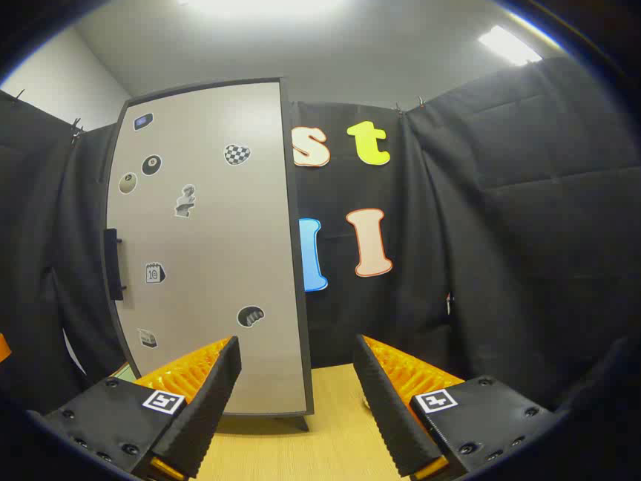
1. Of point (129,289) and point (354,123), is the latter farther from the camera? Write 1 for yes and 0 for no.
1
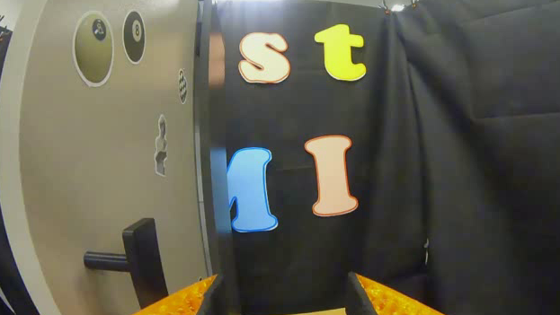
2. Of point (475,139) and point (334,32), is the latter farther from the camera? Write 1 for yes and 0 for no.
1
